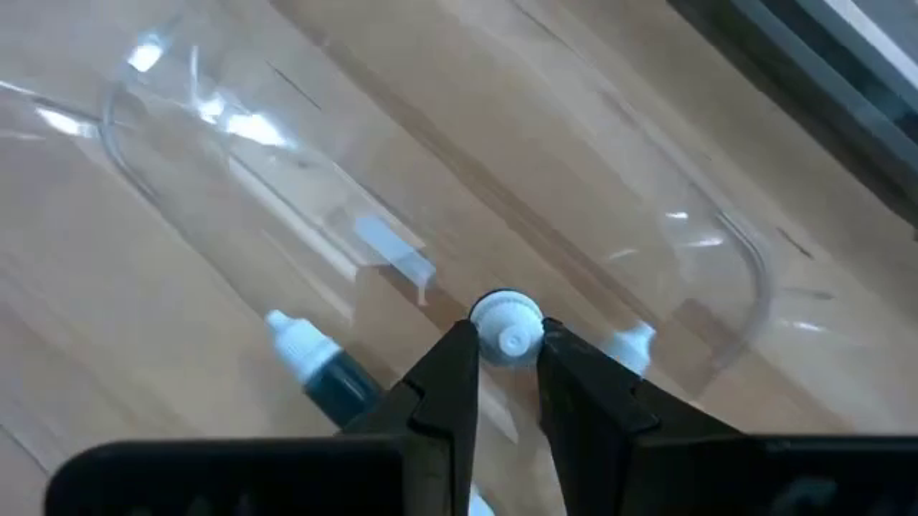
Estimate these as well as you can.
- To close the gap between the whitish cap located at (319, 364) and the small food coloring dropper bottle located at (504, 323) by moving only the small food coloring dropper bottle located at (504, 323), which way should the arm slide it in the image, right or left?
A: left
B: right
- A
- If depth keying removed only the more distant of the whitish cap located at (319, 364) and the small food coloring dropper bottle located at (504, 323), would the small food coloring dropper bottle located at (504, 323) disappear from the picture?
A: yes
B: no
- B
- If objects are stored in an array ordered by image column, with index 0 at the left, which gets the last index: the small food coloring dropper bottle located at (504, 323) or the whitish cap located at (319, 364)?
A: the whitish cap
B: the small food coloring dropper bottle
- B
- A rope from the camera is just long enough to reach the small food coloring dropper bottle located at (504, 323). Would it reach the whitish cap located at (319, 364) too?
A: yes
B: no
- B
